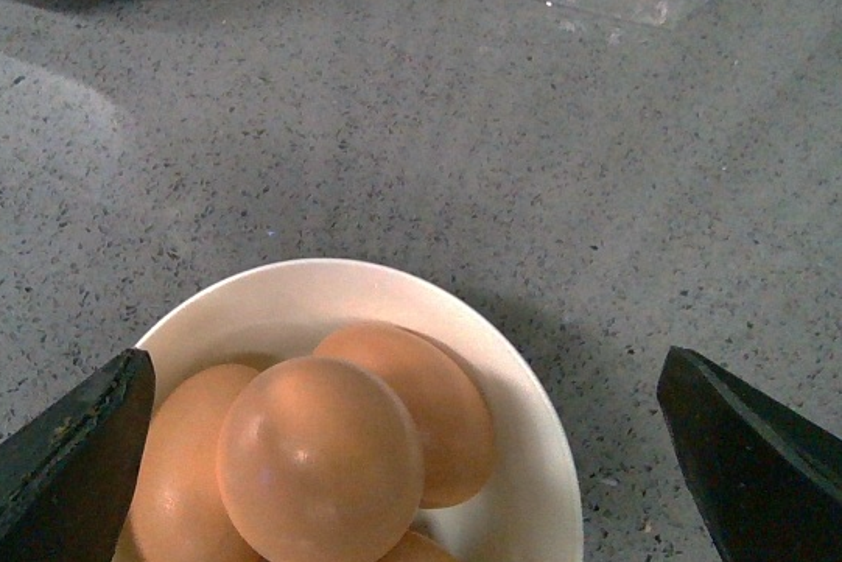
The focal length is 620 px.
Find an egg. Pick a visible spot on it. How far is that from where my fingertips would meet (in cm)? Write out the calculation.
Where the fingertips would meet: at (394, 368), depth ≈ 10.0 cm
Egg: at (321, 455), depth ≈ 11.1 cm
Ahead = object depth − fingertip depth = 11.1 − 10.0 = 1.1 cm
Right of the fingertips ≈ -1.2 cm
Down from the fingertips ≈ 1.8 cm
Straight-line distance = √(ahead² + right² + down²) = √(1.1² + (-1.2)² + 1.8²) = 2.4 cm
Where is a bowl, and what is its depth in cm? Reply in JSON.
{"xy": [287, 305], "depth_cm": 17.6}
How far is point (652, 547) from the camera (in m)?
0.183
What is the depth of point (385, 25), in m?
0.307
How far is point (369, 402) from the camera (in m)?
0.118
